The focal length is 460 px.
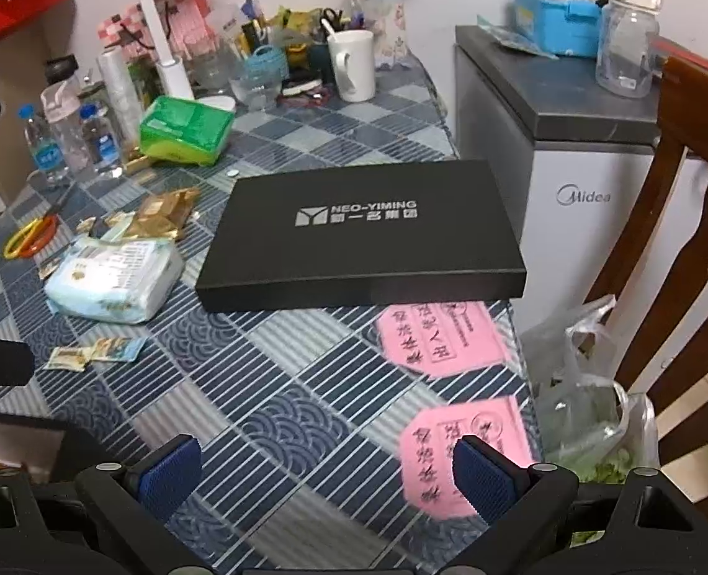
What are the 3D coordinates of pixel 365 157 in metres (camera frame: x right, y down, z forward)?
(0.017, -0.187, 0.653)

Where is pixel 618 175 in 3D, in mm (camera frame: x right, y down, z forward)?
(424, -188, 644)

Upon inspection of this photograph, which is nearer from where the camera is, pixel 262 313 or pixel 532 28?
pixel 262 313

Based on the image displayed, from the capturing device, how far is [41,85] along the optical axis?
931mm

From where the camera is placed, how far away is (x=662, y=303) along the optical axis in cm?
49.3

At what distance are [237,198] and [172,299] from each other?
146 mm

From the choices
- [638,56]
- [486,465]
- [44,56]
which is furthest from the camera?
[44,56]

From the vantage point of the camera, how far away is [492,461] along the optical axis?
10.8 centimetres

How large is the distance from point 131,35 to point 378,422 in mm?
999

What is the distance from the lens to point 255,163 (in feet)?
2.232

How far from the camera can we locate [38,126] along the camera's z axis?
2.344 feet

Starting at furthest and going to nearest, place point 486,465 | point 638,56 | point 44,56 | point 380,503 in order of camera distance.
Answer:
point 44,56
point 638,56
point 380,503
point 486,465

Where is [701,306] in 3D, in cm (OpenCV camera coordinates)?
(49.3, 1.3, 52.3)

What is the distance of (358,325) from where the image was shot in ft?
1.425

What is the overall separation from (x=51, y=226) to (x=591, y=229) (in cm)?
90.4

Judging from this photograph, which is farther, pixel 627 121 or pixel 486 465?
pixel 627 121

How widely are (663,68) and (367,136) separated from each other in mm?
449

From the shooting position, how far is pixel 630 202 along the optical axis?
2.223 feet

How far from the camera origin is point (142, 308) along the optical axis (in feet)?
1.467

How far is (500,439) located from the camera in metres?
0.337

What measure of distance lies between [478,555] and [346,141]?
68.8 centimetres

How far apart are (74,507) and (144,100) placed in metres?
0.959

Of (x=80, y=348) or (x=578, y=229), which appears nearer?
(x=80, y=348)
